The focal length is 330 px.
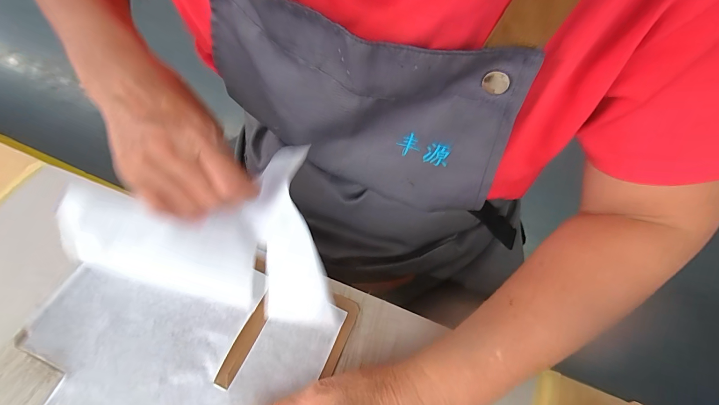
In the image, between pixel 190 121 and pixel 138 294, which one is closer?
pixel 190 121

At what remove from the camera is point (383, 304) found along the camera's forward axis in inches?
11.57

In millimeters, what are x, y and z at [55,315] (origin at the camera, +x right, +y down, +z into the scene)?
(-260, 97, 285)

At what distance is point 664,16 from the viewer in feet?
0.491

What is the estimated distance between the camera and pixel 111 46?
0.796ft

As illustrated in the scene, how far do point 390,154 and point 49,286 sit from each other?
32.5 centimetres

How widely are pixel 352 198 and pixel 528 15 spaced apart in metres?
0.201

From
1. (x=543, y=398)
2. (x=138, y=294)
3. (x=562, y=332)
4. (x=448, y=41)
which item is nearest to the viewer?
(x=448, y=41)

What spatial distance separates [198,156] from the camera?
0.763ft

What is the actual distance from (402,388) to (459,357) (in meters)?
0.043

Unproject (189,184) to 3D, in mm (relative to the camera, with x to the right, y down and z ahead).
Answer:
(-123, -13, 239)

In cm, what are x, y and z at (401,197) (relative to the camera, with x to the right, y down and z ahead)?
(3.4, -0.4, 27.1)

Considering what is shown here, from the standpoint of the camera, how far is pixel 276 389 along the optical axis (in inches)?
10.33

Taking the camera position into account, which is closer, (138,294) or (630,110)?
(630,110)

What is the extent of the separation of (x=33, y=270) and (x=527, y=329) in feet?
1.389

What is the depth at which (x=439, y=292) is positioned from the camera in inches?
16.10

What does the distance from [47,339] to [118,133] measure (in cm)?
18.8

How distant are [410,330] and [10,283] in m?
0.361

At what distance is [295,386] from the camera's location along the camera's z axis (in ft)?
0.862

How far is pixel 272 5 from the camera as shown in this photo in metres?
0.189

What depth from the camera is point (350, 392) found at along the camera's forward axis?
21.8 centimetres

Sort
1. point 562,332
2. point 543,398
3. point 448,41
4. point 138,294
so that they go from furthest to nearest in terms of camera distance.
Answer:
point 138,294
point 543,398
point 562,332
point 448,41

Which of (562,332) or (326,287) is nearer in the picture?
(562,332)
